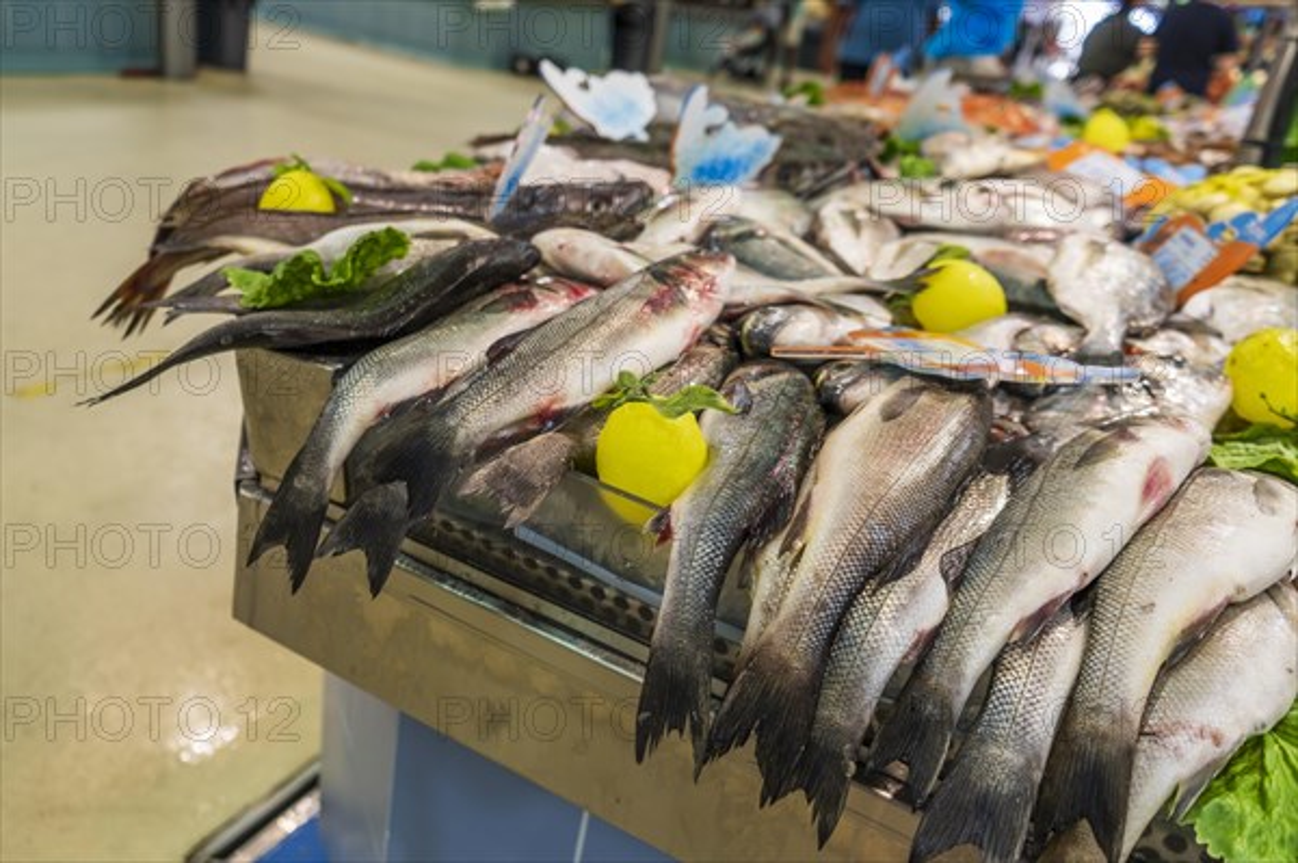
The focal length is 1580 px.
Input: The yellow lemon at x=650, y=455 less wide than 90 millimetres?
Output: yes
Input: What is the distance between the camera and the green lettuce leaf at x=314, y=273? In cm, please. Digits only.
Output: 123.3
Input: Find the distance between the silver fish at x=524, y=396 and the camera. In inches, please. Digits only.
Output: 42.7
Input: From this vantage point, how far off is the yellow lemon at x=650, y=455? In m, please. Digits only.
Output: 1.028
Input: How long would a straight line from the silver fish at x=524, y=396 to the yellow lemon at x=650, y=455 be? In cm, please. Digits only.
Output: 11.0
